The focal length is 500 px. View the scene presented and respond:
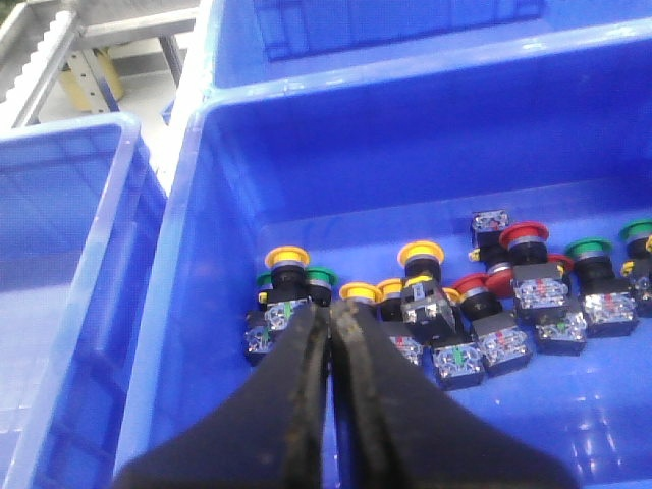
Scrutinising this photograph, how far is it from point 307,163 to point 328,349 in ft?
1.159

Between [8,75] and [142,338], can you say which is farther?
[8,75]

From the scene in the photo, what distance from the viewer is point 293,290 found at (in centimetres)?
40.7

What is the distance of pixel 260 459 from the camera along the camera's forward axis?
0.062 metres

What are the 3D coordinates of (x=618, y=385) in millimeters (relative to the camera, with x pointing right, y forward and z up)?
(220, 380, -124)

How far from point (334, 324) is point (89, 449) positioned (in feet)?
0.839

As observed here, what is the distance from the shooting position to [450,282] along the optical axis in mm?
458

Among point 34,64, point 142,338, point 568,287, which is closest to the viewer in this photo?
point 142,338

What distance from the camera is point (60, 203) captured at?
0.493 meters

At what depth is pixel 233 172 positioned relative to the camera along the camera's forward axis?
45.4 centimetres

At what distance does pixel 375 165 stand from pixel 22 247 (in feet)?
1.267

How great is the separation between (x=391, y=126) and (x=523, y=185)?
0.163 meters

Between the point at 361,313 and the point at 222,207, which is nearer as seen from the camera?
the point at 361,313

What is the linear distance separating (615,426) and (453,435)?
14.60 inches

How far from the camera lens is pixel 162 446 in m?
0.067

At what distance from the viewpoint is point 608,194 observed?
0.489 meters

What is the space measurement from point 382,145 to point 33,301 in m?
0.386

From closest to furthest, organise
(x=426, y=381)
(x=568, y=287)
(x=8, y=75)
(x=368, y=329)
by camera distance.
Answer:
(x=426, y=381) → (x=368, y=329) → (x=568, y=287) → (x=8, y=75)

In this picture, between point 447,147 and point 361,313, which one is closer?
point 361,313

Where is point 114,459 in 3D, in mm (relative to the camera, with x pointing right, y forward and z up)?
(-136, 323, -153)

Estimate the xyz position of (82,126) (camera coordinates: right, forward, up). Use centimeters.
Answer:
(-20.7, 42.6, 8.0)

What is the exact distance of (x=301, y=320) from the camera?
0.118 meters

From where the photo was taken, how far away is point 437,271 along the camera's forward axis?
41.3 cm
